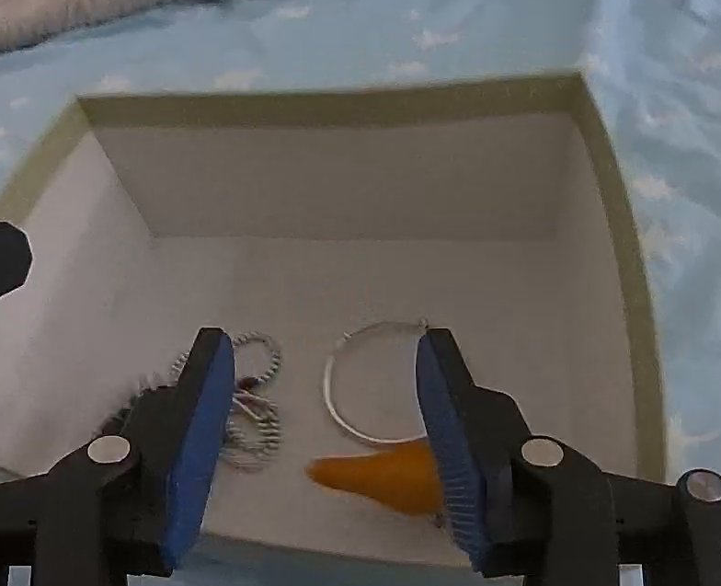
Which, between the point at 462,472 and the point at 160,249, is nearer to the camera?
the point at 462,472

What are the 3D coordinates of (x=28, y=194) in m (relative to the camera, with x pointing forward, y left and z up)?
(0.218, 0.147, 0.039)

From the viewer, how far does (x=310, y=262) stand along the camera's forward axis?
299mm

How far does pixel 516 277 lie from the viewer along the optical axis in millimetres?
274

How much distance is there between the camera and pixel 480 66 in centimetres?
39.2

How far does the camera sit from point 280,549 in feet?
0.396

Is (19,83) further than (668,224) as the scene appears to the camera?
Yes

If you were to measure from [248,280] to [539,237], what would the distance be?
0.153 meters

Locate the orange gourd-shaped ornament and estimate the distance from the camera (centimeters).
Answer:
(378,477), 21.5 centimeters

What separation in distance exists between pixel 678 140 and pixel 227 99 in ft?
0.926

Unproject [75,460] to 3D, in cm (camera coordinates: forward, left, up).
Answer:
(7.5, 4.1, -2.7)

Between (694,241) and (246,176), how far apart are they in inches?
9.54

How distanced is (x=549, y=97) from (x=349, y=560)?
0.178 meters

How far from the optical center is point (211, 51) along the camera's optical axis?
45.9 cm

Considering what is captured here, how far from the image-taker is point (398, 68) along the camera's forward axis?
0.403 metres

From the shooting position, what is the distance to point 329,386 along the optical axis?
0.256m

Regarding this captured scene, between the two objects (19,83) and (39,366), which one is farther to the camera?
(19,83)

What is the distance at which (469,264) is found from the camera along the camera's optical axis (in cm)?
28.3

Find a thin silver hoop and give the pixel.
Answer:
[369, 385]
